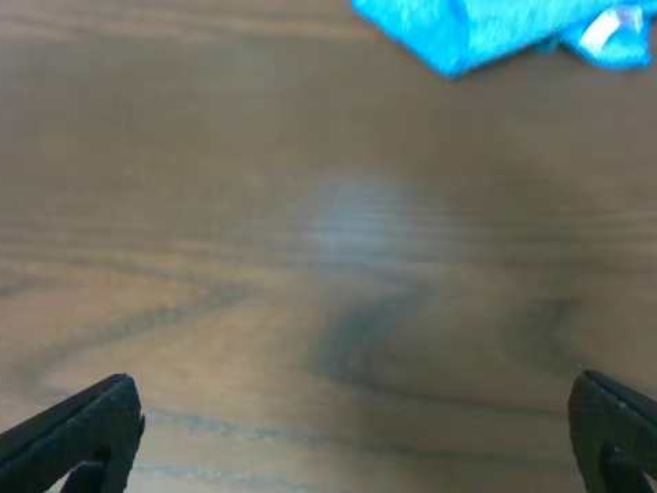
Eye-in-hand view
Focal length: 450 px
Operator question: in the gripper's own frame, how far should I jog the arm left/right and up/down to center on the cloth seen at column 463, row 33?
right: 7.1 cm and up: 7.7 cm

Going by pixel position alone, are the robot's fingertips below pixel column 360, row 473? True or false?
false

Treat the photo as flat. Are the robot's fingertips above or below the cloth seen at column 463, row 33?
below

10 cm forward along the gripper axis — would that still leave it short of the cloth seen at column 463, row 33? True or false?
true

